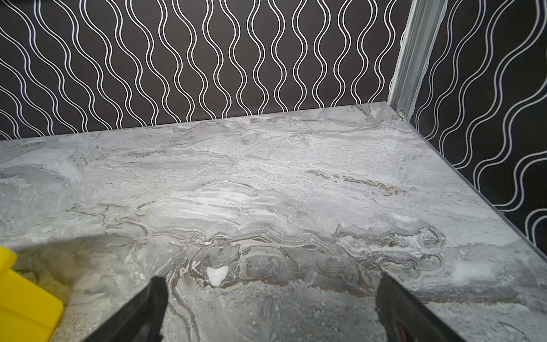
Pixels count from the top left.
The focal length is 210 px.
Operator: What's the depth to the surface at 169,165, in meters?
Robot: about 0.336 m
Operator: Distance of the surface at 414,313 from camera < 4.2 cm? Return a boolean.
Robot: false
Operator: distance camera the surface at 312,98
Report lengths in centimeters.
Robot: about 45.9 cm
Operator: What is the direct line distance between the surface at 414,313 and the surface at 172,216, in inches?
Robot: about 10.1 in
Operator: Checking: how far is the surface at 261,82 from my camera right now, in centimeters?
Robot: about 43.8 cm
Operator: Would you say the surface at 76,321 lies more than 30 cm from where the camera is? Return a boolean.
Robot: false
